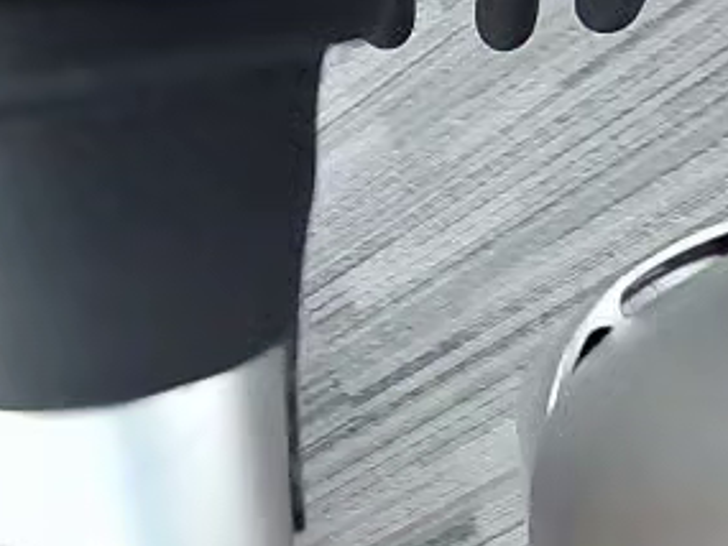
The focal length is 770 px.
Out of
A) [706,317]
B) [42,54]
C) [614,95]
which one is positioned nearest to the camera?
[42,54]

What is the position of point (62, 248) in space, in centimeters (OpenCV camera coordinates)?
(-1.9, -0.2, 4.9)

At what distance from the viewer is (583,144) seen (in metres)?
0.625

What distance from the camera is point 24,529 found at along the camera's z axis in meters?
0.057

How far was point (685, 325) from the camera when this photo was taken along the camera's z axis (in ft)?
0.256

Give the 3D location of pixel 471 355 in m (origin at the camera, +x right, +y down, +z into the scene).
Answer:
(0.091, 0.070, 0.652)

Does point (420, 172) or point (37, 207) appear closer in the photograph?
point (37, 207)

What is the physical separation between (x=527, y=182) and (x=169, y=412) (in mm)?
612

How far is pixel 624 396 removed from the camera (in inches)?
3.17

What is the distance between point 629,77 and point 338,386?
36.5 centimetres

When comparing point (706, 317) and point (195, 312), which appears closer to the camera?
point (195, 312)

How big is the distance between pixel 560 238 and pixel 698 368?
0.571 metres

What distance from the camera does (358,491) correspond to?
2.242 ft

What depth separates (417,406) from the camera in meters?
0.668

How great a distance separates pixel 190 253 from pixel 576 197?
0.603 meters

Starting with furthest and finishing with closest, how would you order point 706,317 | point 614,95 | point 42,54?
1. point 614,95
2. point 706,317
3. point 42,54

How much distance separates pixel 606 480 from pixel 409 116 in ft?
2.079

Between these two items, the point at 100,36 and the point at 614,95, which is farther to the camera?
the point at 614,95

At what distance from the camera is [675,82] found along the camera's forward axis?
23.58 inches

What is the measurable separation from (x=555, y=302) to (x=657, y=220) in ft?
0.339

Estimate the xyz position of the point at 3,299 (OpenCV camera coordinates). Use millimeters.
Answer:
(-23, 2, 51)

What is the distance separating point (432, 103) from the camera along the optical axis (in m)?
0.683

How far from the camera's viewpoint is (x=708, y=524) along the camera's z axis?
6.9 cm
